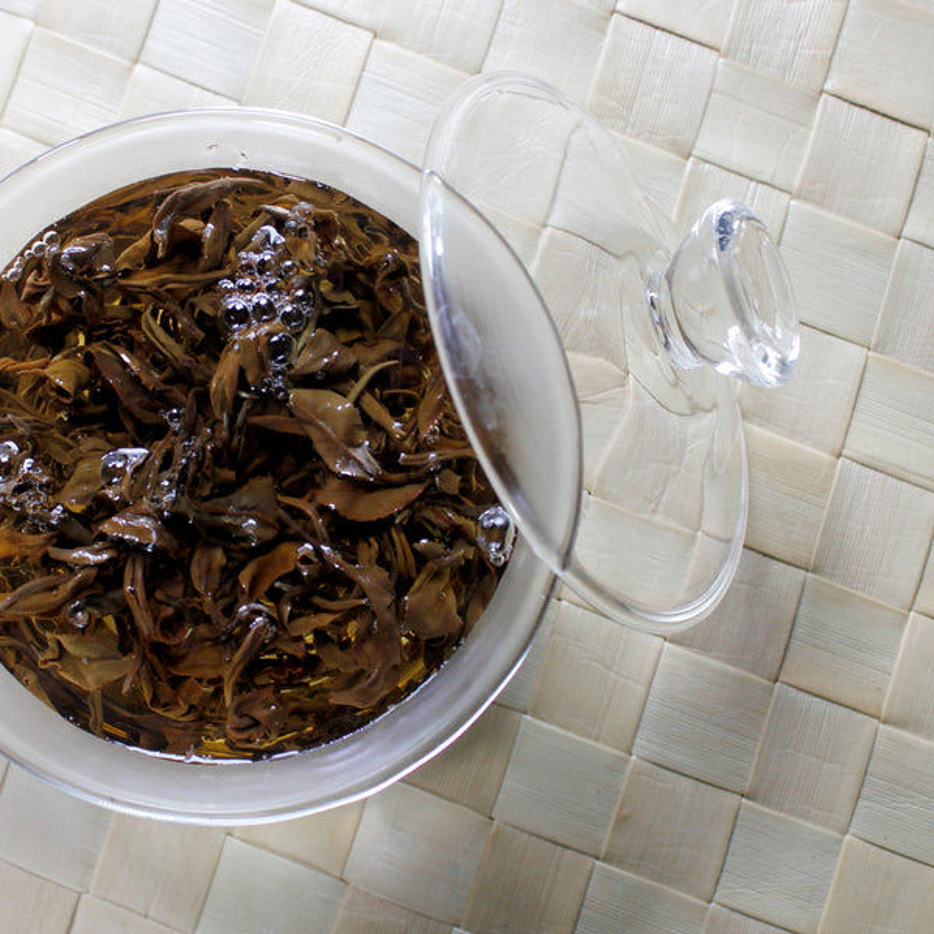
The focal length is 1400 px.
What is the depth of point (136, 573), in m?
0.18
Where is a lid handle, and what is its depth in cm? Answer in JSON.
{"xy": [727, 299], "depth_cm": 19.4}
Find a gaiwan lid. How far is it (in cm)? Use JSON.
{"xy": [598, 346], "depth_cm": 20.3}
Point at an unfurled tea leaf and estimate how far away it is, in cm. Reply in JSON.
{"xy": [335, 431], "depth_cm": 18.6}
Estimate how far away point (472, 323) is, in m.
0.18
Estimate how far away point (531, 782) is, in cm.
25.0
